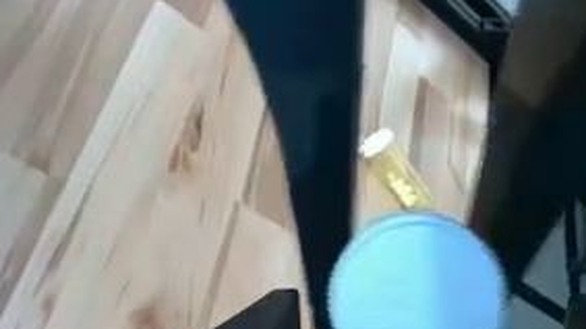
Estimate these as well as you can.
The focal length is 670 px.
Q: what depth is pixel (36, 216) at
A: 33.2 centimetres
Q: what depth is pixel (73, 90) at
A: 37.1 centimetres
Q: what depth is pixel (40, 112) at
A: 35.4 centimetres
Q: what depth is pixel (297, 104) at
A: 12.8 centimetres
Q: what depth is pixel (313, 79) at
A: 12.6 centimetres
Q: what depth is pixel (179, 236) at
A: 37.5 centimetres
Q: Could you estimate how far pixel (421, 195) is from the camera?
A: 51.6 centimetres
